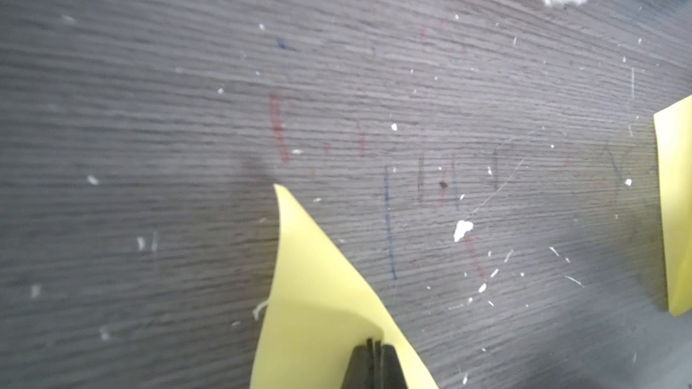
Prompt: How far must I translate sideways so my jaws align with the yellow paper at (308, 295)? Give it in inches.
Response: 0.7 in to the left

